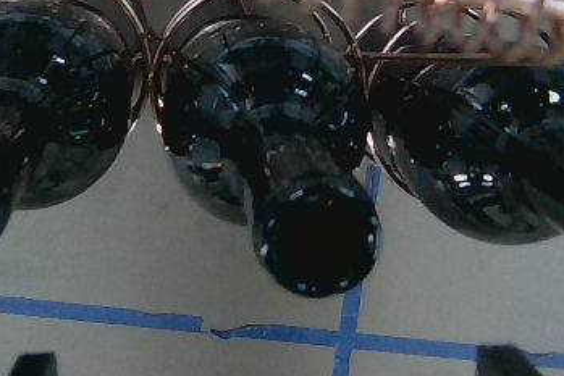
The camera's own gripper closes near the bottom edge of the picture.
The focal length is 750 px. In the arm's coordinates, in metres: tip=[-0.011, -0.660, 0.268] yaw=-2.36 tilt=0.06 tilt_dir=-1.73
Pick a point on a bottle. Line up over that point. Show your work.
Bottle: at (44, 142)
Going straight down, the gripper lands at: (209, 172)
Gap right in the picture: about -0.056 m
Gap up in the picture: about 0.043 m
Picture right, in the arm's axes = (cos(yaw), sin(yaw)) = (cos(-2.36), sin(-2.36)) = (-0.710, -0.704)
Picture up, in the arm's axes = (-sin(yaw), cos(yaw)) = (0.704, -0.710)
Move = gap right * picture right + gap up * picture up = -0.056 * (-0.710, -0.704) + 0.043 * (0.704, -0.710) = (0.070, 0.009) m
New position = tip + move = (-0.011, -0.660) + (0.070, 0.009) = (0.059, -0.651) m
Length of the move = sqrt(0.070^2 + 0.009^2) = 0.071 m
Lined up already (within 0.02 m)? 0.071 >= 0.02, so no
